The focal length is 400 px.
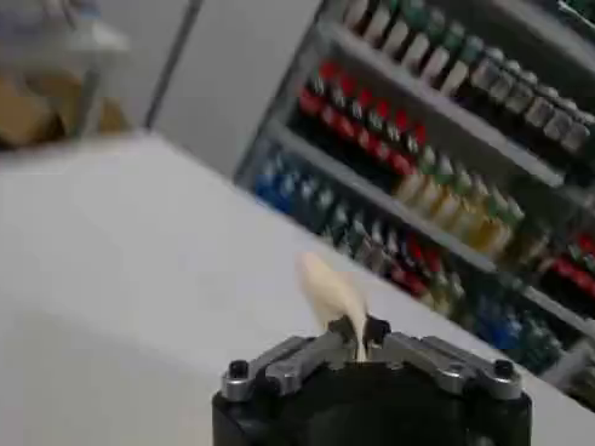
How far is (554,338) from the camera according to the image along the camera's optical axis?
4.554ft

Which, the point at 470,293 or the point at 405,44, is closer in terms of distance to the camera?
the point at 405,44

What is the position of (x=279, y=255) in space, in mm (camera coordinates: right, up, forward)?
(-23, -43, 541)

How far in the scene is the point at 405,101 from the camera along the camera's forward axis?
1.51 m

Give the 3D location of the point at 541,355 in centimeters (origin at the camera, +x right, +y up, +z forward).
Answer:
(89.4, -48.8, 137.8)

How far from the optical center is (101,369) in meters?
0.29

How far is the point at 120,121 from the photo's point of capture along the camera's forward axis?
2024 mm

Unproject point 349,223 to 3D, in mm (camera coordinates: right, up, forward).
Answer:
(190, -3, 1433)

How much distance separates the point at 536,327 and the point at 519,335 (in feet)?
0.22

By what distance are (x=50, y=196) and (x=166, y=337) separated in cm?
19.4

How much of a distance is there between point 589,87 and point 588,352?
886 millimetres

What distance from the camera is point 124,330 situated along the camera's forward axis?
0.33 meters

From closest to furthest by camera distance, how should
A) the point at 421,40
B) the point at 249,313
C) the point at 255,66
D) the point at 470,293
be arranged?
the point at 249,313 → the point at 421,40 → the point at 470,293 → the point at 255,66

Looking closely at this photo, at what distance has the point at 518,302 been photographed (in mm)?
1531

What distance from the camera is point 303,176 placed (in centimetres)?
150.5

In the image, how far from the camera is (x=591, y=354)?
1.11 metres

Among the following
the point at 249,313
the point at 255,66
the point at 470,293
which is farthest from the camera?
the point at 255,66

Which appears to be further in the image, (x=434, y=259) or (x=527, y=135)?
(x=434, y=259)

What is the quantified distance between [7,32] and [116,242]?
1.718ft

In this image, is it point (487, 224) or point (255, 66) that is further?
point (255, 66)

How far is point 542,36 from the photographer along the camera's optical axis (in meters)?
1.17

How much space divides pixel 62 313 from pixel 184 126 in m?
1.84

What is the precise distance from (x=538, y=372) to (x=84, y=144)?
1.65m
